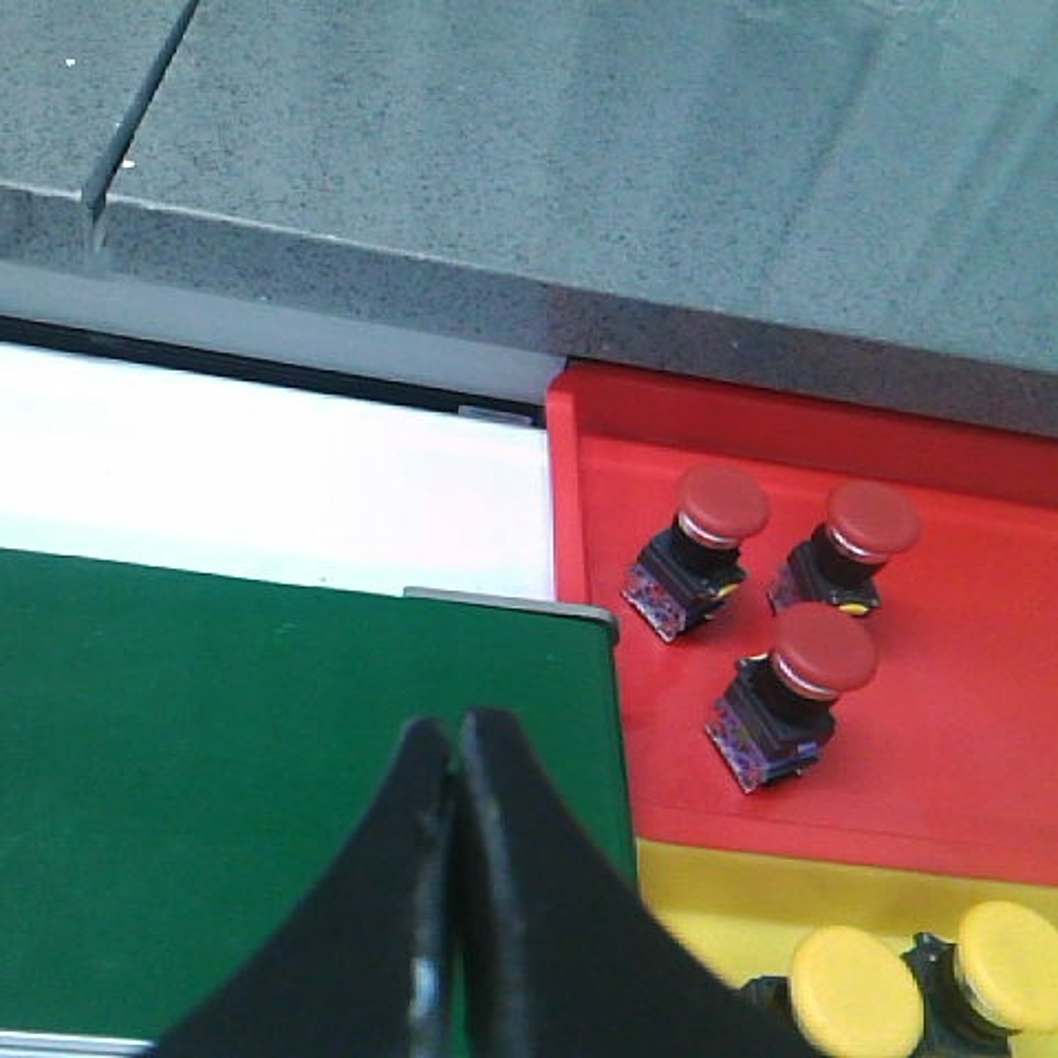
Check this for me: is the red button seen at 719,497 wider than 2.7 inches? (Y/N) N
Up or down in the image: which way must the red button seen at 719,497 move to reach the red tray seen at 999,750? down
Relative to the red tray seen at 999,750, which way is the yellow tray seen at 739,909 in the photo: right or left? left
